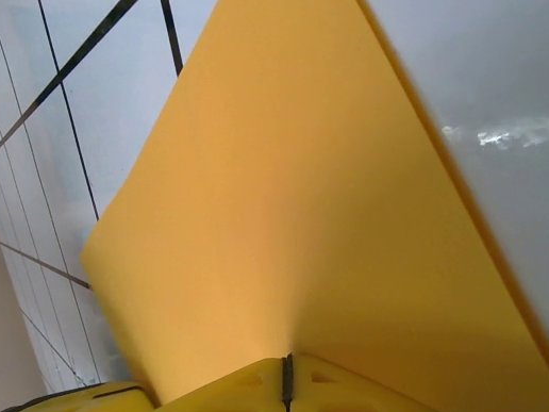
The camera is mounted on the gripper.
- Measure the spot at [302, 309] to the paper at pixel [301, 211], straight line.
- 0.022 m
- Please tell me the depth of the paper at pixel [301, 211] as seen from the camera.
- 0.080 m
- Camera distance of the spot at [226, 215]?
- 0.101 m
